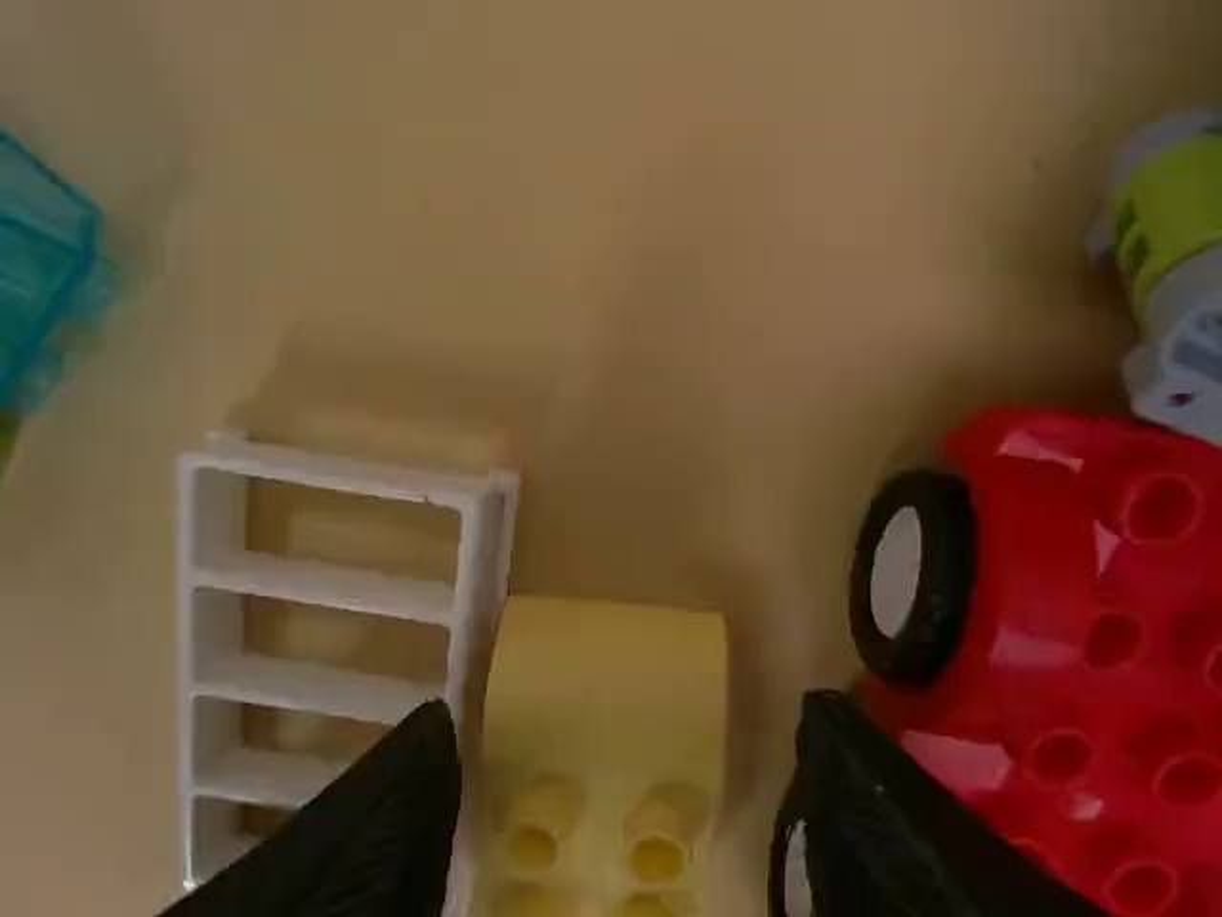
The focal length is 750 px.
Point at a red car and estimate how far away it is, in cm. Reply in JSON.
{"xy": [1037, 600], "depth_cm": 8.2}
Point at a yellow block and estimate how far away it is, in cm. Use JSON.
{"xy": [604, 715], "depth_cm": 8.0}
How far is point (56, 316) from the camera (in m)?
0.095
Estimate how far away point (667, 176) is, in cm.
9.9
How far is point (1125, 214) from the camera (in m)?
0.089
